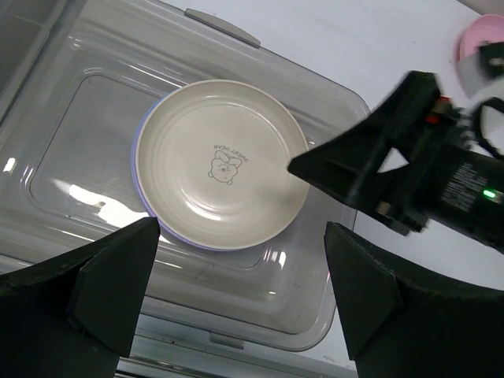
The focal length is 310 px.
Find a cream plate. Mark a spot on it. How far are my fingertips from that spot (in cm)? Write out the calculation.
Where the fingertips would meet: pixel (239, 226), depth ≈ 14.9 cm
Cream plate: pixel (216, 146), depth ≈ 34.8 cm
Ahead = object depth − fingertip depth = 34.8 − 14.9 = 19.9 cm
Right of the fingertips ≈ -3.4 cm
Down from the fingertips ≈ -6.8 cm
Straight-line distance = √(ahead² + right² + down²) = √(19.9² + (-3.4)² + (-6.8)²) = 21.3 cm
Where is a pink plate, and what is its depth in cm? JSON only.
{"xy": [487, 27], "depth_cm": 59.0}
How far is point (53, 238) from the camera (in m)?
0.34
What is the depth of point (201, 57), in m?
0.41
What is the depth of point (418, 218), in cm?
23.7
